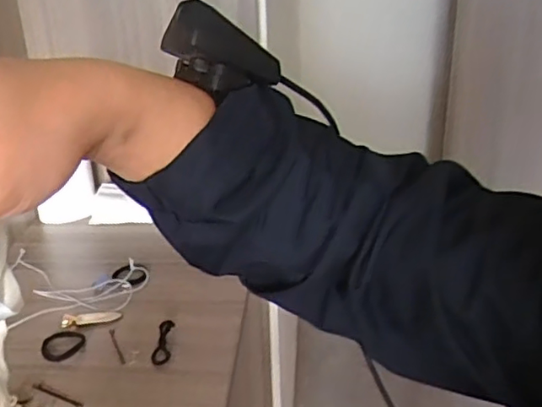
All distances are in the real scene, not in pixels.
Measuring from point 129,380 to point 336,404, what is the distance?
1021 millimetres

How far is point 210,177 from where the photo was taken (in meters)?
0.336

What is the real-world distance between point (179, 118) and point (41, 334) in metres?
0.341

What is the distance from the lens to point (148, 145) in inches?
12.35

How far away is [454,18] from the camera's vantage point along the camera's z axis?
1687 millimetres

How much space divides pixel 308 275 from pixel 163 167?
147mm

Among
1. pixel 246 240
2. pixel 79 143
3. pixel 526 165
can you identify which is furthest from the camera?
pixel 526 165

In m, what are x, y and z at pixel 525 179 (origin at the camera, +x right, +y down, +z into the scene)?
(0.720, -0.068, 1.754)

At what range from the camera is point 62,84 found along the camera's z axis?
10.34 inches

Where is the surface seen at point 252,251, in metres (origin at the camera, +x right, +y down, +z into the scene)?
(-0.012, 0.031, 0.395)

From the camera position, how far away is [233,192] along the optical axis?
0.348 m

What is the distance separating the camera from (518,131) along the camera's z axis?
68.43 inches

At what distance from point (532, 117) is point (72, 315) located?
150.2 cm

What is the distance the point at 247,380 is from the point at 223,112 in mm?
725

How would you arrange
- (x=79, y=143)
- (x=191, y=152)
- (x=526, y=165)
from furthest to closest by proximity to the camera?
(x=526, y=165), (x=191, y=152), (x=79, y=143)

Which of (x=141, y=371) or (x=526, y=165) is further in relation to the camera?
(x=526, y=165)

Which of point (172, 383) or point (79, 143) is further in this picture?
point (172, 383)

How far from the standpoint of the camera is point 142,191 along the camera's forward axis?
0.339 m

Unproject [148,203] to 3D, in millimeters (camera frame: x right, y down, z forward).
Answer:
(-70, 0, 345)

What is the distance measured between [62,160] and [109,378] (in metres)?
0.296

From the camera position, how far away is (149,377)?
0.502 m

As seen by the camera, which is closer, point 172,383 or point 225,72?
point 225,72

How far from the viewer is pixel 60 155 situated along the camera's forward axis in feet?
0.841
